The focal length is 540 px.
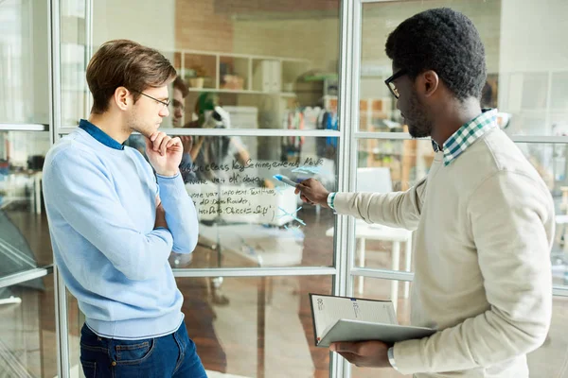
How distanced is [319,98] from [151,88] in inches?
33.8

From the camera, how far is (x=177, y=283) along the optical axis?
222 centimetres

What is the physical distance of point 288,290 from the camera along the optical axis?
229 cm

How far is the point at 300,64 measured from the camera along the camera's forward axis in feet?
7.09

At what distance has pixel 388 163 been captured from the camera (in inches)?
87.7

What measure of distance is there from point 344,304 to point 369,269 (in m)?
0.91

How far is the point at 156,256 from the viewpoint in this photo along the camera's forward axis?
140 cm

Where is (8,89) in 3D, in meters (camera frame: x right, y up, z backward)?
(-0.98, 0.36, -1.94)

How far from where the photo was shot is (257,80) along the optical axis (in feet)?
7.09

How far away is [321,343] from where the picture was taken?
1.18 m

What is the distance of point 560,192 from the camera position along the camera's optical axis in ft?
6.81

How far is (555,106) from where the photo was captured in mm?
2041

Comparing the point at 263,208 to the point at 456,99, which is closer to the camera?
the point at 456,99

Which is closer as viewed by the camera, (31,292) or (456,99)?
(456,99)

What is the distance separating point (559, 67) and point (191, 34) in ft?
4.61

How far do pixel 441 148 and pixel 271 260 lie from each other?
1.21m

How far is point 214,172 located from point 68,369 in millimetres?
974

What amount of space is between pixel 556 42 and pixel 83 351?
193 centimetres

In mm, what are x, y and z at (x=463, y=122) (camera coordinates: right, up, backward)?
(370, 138, -1120)

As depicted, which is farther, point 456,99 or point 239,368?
point 239,368

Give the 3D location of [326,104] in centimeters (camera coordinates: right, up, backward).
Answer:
(17, 34, -216)
